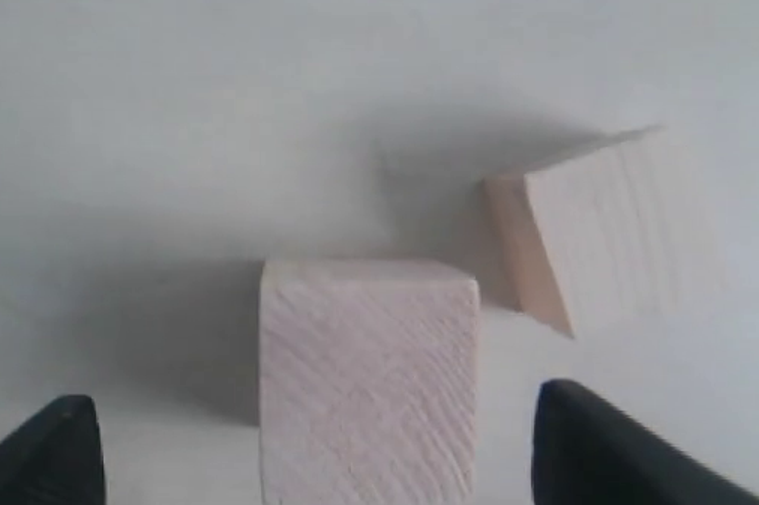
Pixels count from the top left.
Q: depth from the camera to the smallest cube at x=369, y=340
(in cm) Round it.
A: 16
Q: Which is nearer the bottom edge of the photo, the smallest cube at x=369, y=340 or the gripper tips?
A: the gripper tips
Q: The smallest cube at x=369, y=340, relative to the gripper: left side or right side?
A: right
